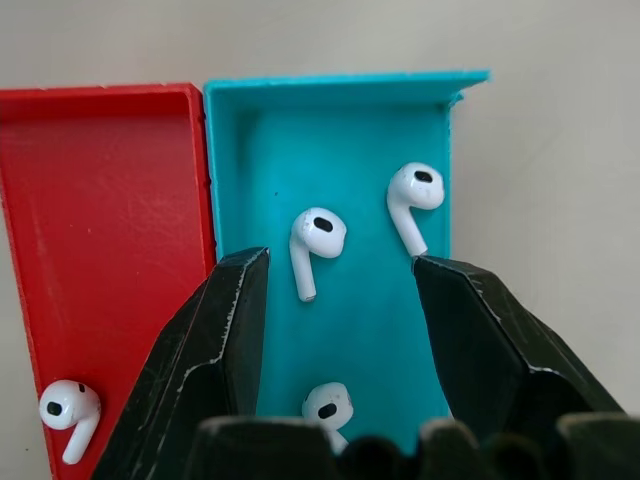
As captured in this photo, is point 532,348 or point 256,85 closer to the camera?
point 532,348

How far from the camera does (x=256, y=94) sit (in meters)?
0.105

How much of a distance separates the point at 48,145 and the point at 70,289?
0.048 metres

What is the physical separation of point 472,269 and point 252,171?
7.6 centimetres

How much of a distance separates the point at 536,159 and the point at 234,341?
0.117 metres

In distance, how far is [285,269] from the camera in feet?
0.440

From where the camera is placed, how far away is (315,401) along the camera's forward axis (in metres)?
0.131

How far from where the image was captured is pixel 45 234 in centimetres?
12.9

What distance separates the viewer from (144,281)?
13.3cm

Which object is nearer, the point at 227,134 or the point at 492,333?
the point at 492,333

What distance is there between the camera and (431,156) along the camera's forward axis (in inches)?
5.12

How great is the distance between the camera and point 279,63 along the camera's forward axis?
0.127 metres

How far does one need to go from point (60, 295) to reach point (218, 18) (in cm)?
10.6

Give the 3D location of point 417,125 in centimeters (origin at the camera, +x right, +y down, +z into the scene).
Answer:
(3.3, -3.7, 12.8)

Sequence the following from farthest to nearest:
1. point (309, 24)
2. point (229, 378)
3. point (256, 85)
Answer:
point (309, 24) → point (256, 85) → point (229, 378)

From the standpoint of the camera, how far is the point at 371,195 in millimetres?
132

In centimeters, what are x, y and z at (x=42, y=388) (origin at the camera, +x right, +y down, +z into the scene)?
(-9.6, 5.2, 13.6)

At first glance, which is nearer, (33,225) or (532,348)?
(532,348)

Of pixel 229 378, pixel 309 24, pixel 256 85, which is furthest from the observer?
pixel 309 24

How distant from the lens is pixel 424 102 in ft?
0.406

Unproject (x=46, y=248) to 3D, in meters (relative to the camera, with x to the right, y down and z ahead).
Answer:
(-0.090, 0.003, 0.130)

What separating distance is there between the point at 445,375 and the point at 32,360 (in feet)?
0.448

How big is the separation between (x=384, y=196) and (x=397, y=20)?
0.186ft
